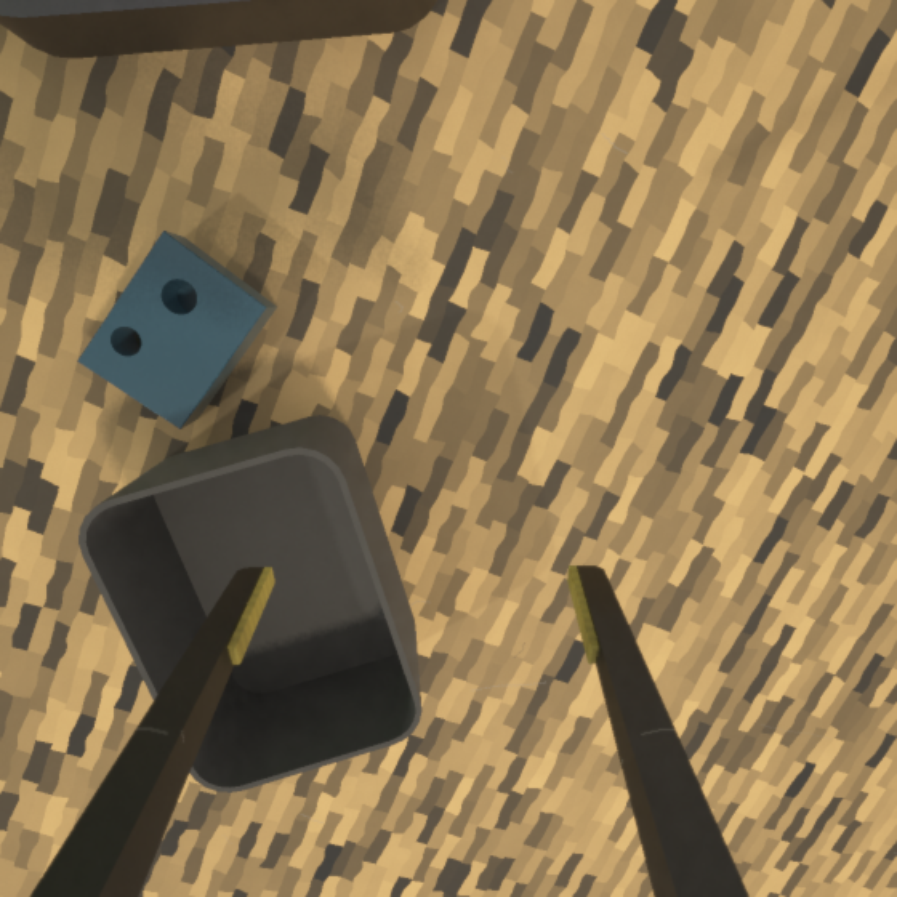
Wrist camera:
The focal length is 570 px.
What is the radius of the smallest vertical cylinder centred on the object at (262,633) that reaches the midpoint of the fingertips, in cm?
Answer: ~9cm.
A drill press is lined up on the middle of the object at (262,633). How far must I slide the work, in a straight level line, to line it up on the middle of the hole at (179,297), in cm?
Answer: ~14cm.
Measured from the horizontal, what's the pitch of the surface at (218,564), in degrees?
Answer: ~0°.
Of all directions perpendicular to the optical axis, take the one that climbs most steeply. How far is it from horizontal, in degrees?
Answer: ~15°.
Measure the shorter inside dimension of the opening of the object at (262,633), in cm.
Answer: ~10cm.
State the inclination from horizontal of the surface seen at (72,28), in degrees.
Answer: ~90°.
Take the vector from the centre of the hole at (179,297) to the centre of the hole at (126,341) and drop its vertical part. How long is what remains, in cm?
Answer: ~3cm.
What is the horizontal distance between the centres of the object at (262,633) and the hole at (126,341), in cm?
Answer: ~13cm.
